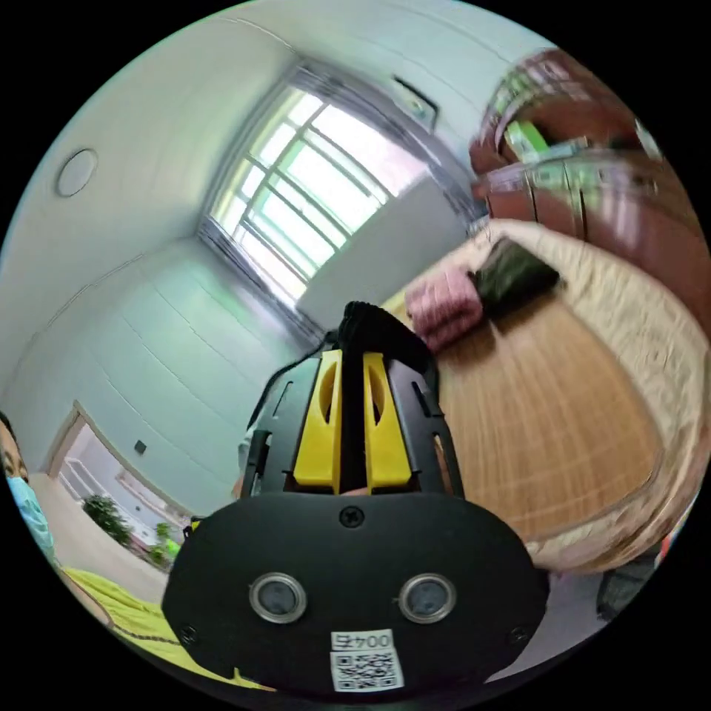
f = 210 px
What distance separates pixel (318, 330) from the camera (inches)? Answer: 129.2 inches
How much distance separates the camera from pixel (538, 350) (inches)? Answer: 18.1 inches
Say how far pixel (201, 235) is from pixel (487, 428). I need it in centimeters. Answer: 442.4 centimeters
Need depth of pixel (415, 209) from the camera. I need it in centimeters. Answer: 189.7 centimeters
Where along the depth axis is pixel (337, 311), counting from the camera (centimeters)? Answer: 303.8 centimeters
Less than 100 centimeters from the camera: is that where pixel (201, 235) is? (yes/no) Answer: no
